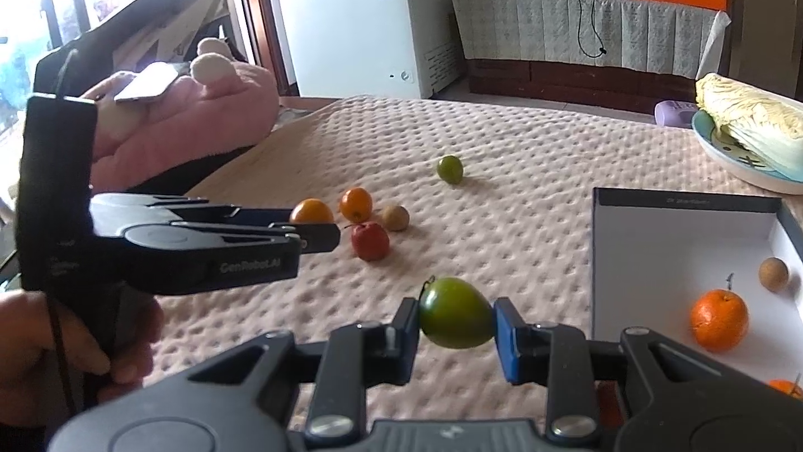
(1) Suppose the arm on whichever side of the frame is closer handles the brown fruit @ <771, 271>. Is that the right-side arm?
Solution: yes
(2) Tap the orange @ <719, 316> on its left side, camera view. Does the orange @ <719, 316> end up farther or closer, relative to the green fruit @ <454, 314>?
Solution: farther
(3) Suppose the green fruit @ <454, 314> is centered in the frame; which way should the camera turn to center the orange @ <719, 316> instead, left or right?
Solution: right
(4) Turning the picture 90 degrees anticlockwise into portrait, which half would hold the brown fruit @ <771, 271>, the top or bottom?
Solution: top
